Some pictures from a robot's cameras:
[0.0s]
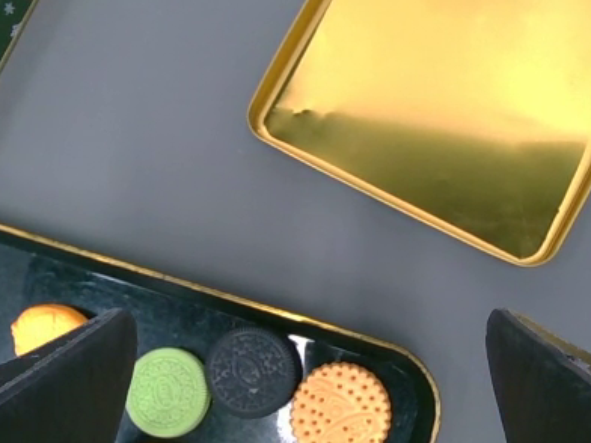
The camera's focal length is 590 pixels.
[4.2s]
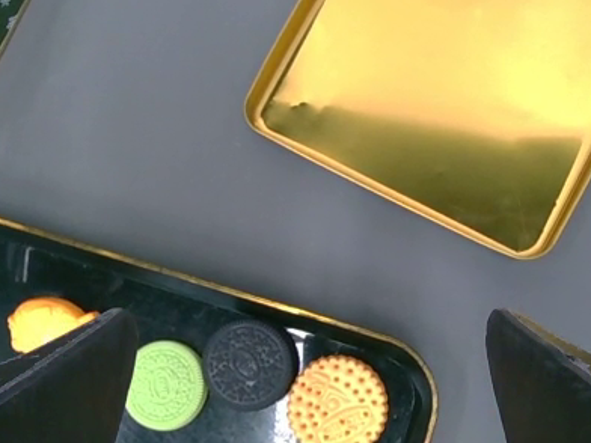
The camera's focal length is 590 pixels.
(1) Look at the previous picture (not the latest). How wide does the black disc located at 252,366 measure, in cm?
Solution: 4.6 cm
